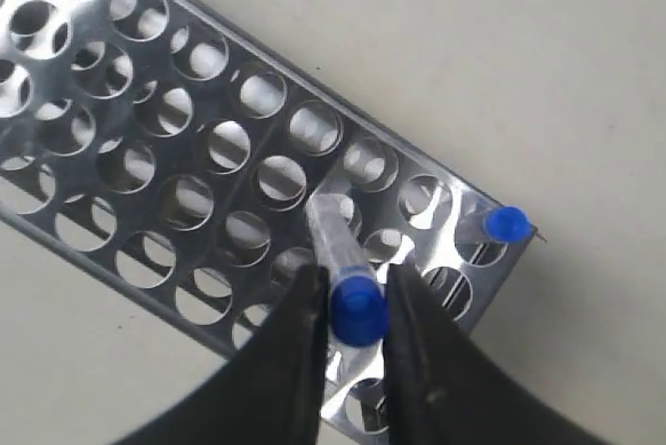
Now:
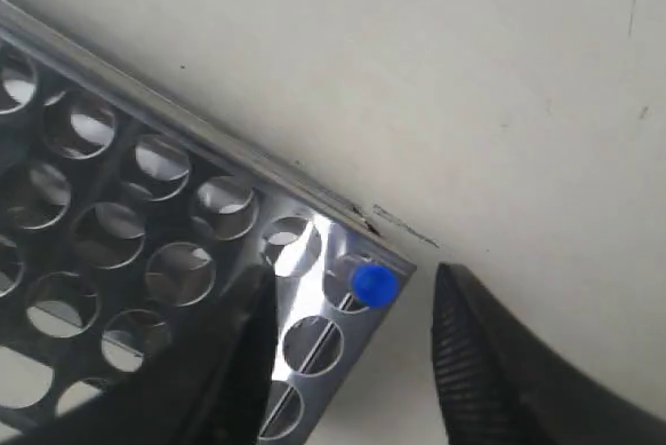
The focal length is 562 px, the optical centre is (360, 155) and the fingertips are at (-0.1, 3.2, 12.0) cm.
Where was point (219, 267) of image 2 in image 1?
[364, 217]
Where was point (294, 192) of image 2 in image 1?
[429, 155]
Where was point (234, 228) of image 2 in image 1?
[378, 183]
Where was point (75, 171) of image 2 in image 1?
[254, 128]
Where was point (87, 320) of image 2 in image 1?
[260, 253]
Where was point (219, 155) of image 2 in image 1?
[369, 120]
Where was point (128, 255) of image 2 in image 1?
[293, 201]
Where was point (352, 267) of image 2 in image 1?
[484, 216]
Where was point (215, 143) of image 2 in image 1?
[364, 110]
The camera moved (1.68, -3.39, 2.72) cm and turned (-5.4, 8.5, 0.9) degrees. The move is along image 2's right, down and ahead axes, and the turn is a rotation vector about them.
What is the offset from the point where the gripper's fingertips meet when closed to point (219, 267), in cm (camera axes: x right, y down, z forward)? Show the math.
Match in image 1: (364, 217)
Lens distortion: small
Corrected for the turn = (364, 217) rotated by (5.4, -8.5, -0.9) degrees = (281, 165)
Parallax in y = 165 − 267 = -102 px
Pixels from centre = 165 − 155 = 10 px
Depth = (focal length × move down − pixels from centre × move ahead) / parallax = (562 × (-3.39) − 10 × 2.72) / (-102) = (-1905.18 − 27.2) / (-102) = -1932.38 / (-102) = 18.9 cm
Right of the camera = (x − centre x) × depth / focal length = (219 − 360) × 18.9 / 562 = -4.7 cm
Down from the camera = (y − centre y) × depth / focal length = (267 − 155) × 18.9 / 562 = 3.8 cm
Offset = (right, down, depth) − fingertips = (-4.7, 3.8, 18.9) − (-0.1, 3.2, 12.0) = (-4.6, 0.6, 6.9) cm
Is that point where the fingertips would close? no
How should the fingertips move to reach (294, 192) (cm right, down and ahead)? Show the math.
Match in image 1: (429, 155)
Lens distortion: small
Corrected for the turn = (429, 155) rotated by (5.4, -8.5, -0.9) degrees = (345, 102)
Parallax in y = 102 − 192 = -90 px
Pixels from centre = 102 − 155 = -53 px
Depth = (focal length × move down − pixels from centre × move ahead) / parallax = (562 × (-3.39) − (-53) × 2.72) / (-90) = (-1905.18 − (-144.16)) / (-90) = -1761.02 / (-90) = 19.6 cm
Right of the camera = (x − centre x) × depth / focal length = (294 − 360) × 19.6 / 562 = -2.3 cm
Down from the camera = (y − centre y) × depth / focal length = (192 − 155) × 19.6 / 562 = 1.3 cm
Offset = (right, down, depth) − fingertips = (-2.3, 1.3, 19.6) − (-0.1, 3.2, 12.0) = (-2.2, -1.9, 7.6) cm
Is that point where the fingertips would close? no
